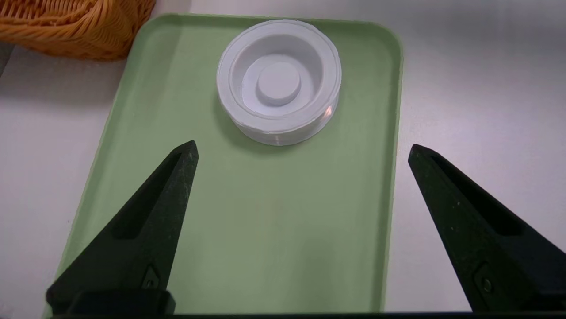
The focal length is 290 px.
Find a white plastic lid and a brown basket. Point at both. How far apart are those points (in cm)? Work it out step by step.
White plastic lid: pixel (280, 69), depth ≈ 25.4 cm
Brown basket: pixel (83, 29), depth ≈ 22.3 cm
Difference across the image ≈ 15.7 cm
Depth difference = 25.4 - 22.3 = 3.1 cm
Straight-line distance = √(difference across the image² + depth difference²) = √(15.7² + 3.1²) = 16.0 cm
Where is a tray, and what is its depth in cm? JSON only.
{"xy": [284, 240], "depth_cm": 23.8}
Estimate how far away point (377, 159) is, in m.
0.24
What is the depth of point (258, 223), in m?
0.24
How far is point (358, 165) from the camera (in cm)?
24.4
